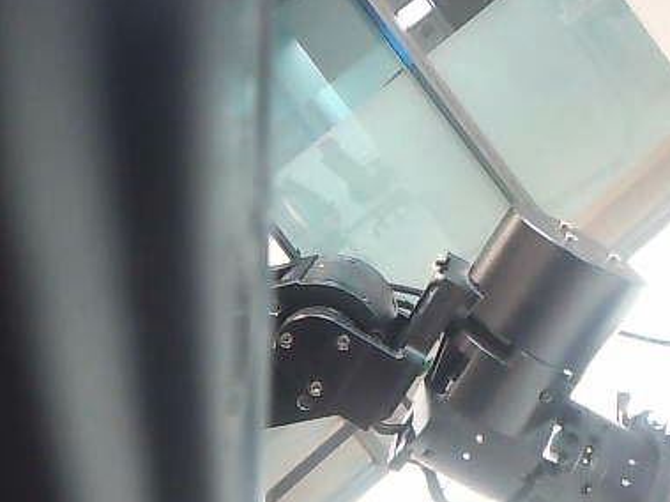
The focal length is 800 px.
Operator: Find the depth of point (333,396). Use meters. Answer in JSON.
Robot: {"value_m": 0.32}
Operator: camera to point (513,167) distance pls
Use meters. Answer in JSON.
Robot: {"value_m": 3.31}
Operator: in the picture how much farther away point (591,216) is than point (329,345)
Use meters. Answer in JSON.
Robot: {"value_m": 3.06}
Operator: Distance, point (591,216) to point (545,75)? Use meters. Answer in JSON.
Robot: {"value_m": 0.61}
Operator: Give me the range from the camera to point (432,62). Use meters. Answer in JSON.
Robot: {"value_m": 3.23}
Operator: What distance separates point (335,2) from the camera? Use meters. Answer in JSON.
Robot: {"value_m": 3.14}
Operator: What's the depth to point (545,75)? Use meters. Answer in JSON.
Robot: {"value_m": 3.33}
